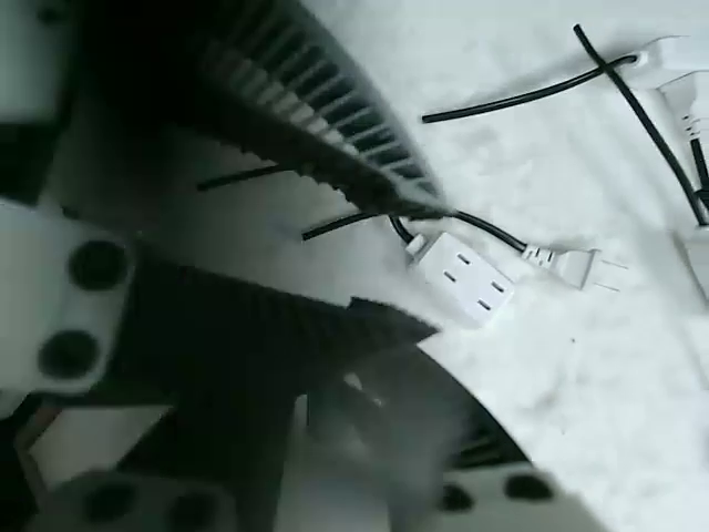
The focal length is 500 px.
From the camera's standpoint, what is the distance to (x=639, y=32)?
345 mm

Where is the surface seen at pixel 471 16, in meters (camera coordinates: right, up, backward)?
(0.080, 0.158, -0.327)

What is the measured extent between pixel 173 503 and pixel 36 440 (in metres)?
0.194

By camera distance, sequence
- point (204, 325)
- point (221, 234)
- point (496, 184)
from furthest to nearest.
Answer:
point (496, 184) > point (221, 234) > point (204, 325)

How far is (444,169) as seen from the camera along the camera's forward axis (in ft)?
0.951

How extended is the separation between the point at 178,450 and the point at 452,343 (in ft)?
0.637

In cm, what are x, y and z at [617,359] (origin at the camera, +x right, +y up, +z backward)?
(14.5, -5.4, -27.3)

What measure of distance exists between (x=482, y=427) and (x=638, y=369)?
0.224 m

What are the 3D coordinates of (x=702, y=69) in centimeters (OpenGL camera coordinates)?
(21.3, 11.5, -30.1)

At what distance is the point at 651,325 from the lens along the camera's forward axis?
281mm

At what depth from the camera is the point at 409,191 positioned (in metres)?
0.107

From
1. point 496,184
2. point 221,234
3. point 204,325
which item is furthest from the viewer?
point 496,184

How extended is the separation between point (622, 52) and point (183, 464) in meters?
0.372

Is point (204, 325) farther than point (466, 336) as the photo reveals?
No

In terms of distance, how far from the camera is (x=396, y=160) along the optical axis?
0.107m

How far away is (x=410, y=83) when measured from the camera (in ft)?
0.998

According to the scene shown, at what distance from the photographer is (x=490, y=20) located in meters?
0.329

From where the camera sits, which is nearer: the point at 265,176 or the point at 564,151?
the point at 265,176

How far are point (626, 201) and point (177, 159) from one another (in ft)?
0.849

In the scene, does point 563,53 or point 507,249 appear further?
point 563,53

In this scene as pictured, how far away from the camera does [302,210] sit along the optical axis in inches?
10.54

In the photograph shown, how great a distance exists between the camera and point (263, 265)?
0.256m

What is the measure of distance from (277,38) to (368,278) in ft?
0.601
